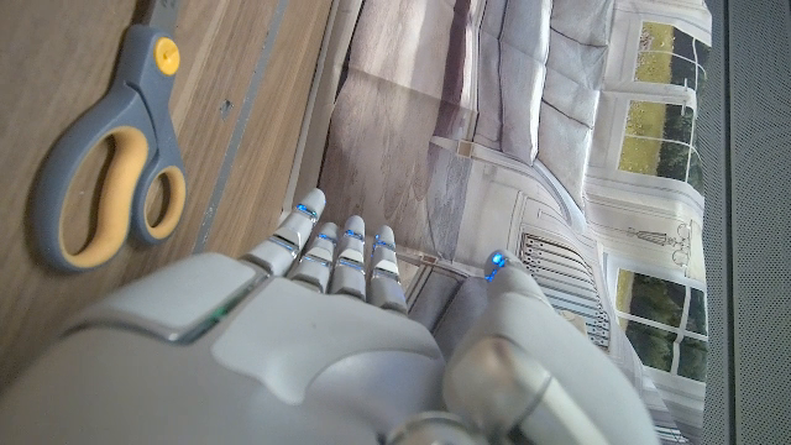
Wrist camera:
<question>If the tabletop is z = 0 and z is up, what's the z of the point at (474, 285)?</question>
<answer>33.4 centimeters.</answer>
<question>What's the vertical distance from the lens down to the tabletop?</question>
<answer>13.2 centimeters.</answer>
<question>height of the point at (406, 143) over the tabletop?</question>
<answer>17.4 centimeters.</answer>
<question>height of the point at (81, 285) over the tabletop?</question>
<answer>0.0 centimeters.</answer>
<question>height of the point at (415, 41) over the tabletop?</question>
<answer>14.9 centimeters.</answer>
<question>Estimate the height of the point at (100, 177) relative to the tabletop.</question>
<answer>0.0 centimeters.</answer>
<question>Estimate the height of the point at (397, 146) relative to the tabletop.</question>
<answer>16.1 centimeters.</answer>
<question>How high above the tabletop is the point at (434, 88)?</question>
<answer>19.8 centimeters.</answer>
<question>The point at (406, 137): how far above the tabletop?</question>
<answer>17.2 centimeters.</answer>
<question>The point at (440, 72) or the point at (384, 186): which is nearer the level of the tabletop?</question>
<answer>The point at (384, 186).</answer>
